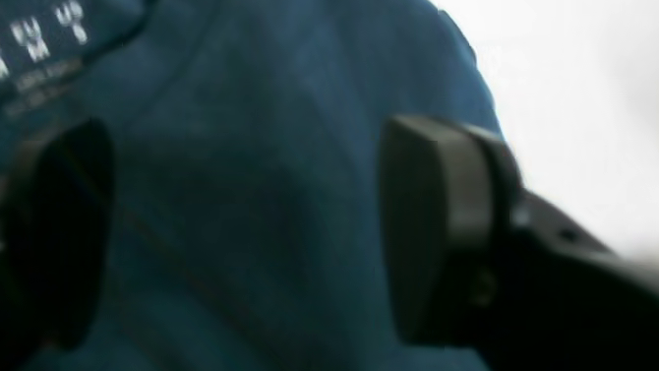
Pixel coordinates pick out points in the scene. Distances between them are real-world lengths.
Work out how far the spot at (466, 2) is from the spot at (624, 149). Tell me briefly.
That's roughly 3.1 inches.
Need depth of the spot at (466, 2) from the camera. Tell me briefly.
Looks like 8.3 inches.
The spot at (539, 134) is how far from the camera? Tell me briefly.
Around 8.2 inches.
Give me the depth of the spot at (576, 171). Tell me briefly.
Around 8.2 inches.
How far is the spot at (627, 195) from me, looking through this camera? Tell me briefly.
I'd estimate 8.3 inches.
